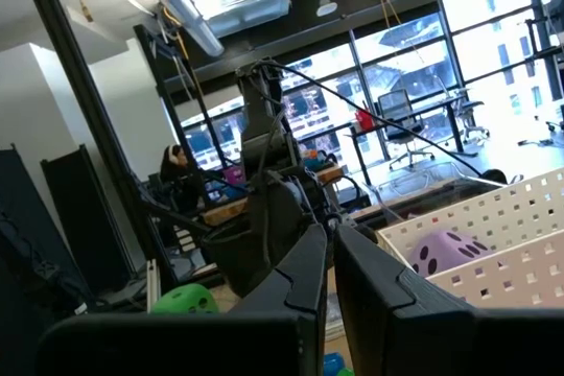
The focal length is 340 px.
### Forward gap along the approach axis between gripper tips and the purple die near [445, 250] (millimeters)? Just the number.
209

### Which direction, up or down in its own view, must the hand go to point right at the white basket near [551, 275]?
down

### gripper pushed 100 millimetres where it points... still short of the white basket near [551, 275]?
yes

### How far do I need to slide sideways to line up with the white basket near [551, 275] (millimeters)?
191 right

### how much up/down does the arm need to go, in the end effector's frame, to face the purple die near [445, 250] straight on
Measure in millimeters.
127 down

